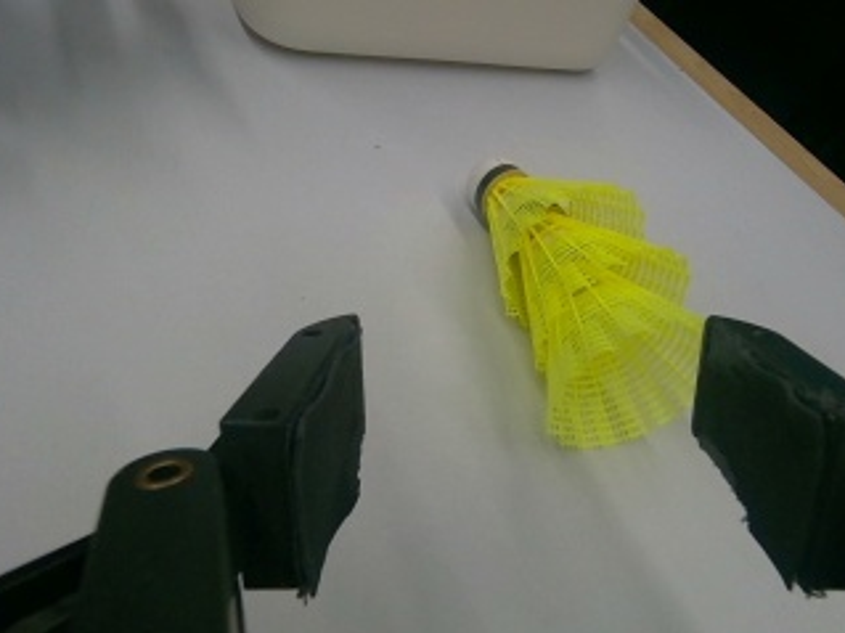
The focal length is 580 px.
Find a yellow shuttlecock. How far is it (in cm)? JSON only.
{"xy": [592, 284], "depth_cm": 18.8}
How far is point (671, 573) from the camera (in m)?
0.18
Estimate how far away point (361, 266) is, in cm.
22.6
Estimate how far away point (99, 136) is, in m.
0.23
